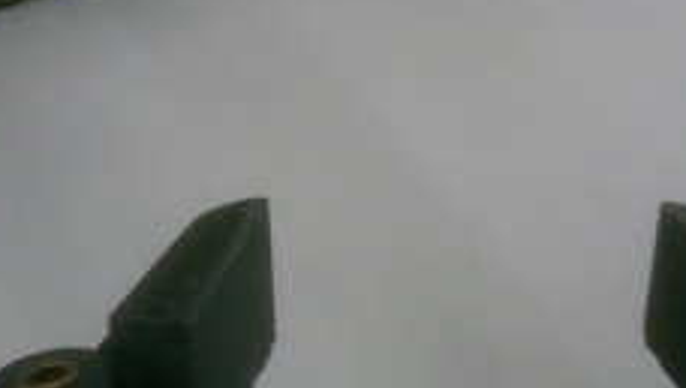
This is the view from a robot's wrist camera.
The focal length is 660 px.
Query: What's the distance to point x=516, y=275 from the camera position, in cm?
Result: 24
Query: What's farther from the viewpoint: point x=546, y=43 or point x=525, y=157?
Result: point x=546, y=43
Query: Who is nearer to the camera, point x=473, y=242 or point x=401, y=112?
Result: point x=473, y=242
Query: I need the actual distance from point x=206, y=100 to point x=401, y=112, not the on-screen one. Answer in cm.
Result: 9
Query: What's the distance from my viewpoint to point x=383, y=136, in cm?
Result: 29
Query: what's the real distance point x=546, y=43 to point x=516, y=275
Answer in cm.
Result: 14
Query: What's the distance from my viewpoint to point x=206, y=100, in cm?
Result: 31
